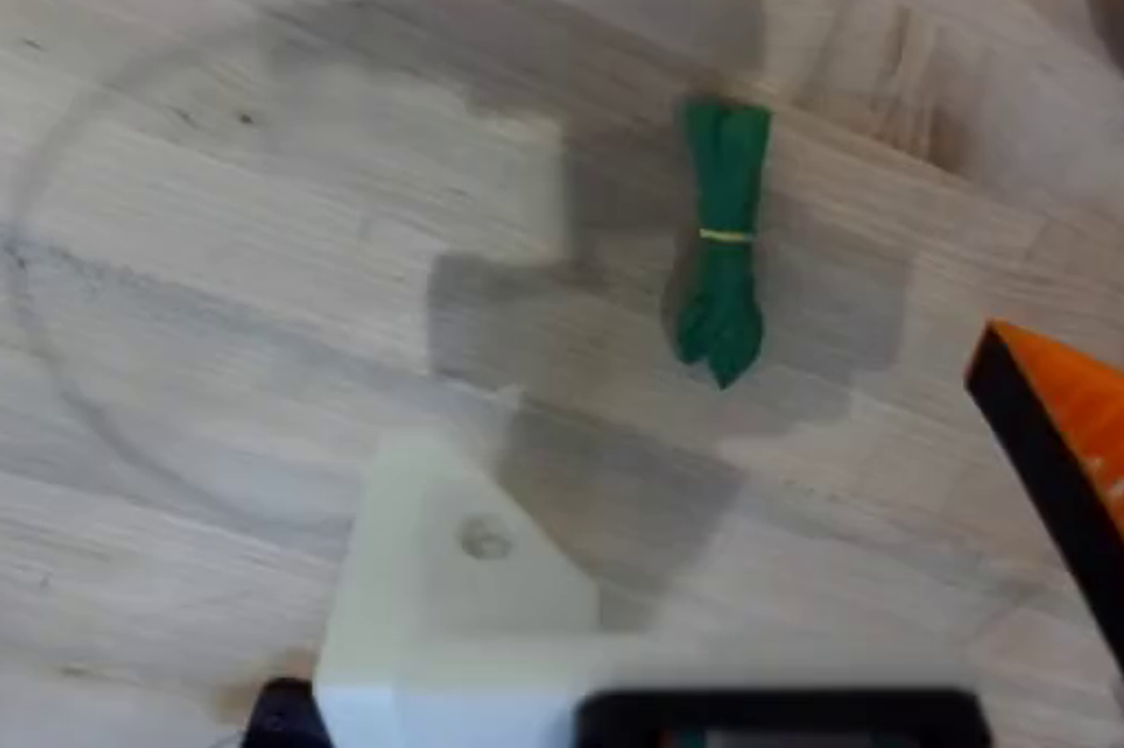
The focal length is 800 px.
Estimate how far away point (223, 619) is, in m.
0.313
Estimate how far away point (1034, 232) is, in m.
0.320
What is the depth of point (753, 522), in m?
0.330
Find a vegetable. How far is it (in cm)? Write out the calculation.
Pixel: (720, 265)
Edge pixels: (717, 383), (726, 100)
Size in the image = sqrt((726 - 717)**2 + (383 - 100)**2) = 283 px
Real size ~ 10.6 cm
Depth = focal length * real size / size in the image = 800 * 10.6 / 283 = 30.0 cm
